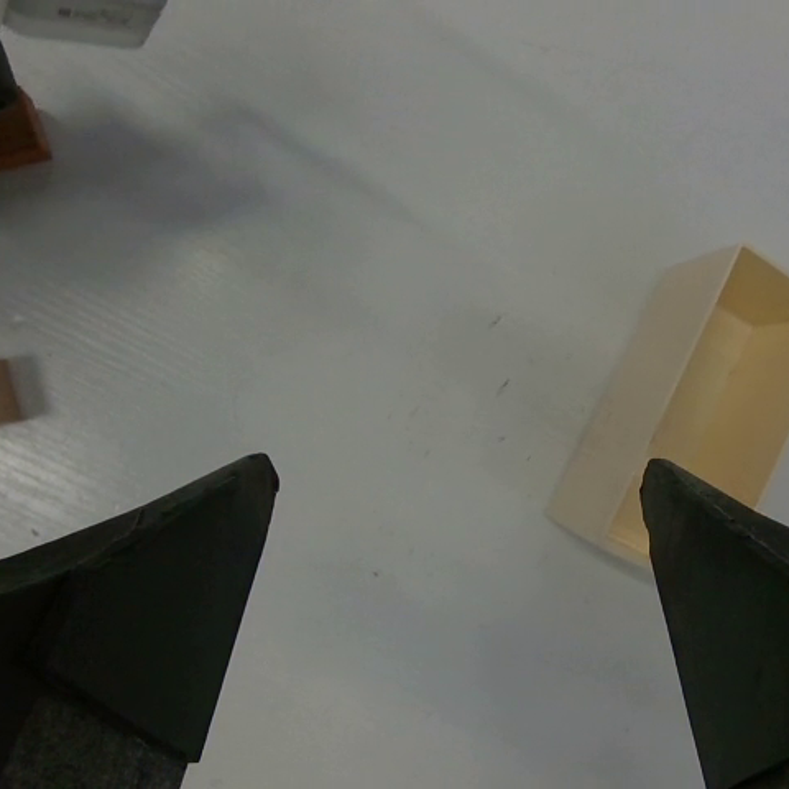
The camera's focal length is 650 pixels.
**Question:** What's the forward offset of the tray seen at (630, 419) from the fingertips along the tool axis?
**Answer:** 124 millimetres

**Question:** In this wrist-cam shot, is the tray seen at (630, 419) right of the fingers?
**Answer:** Yes

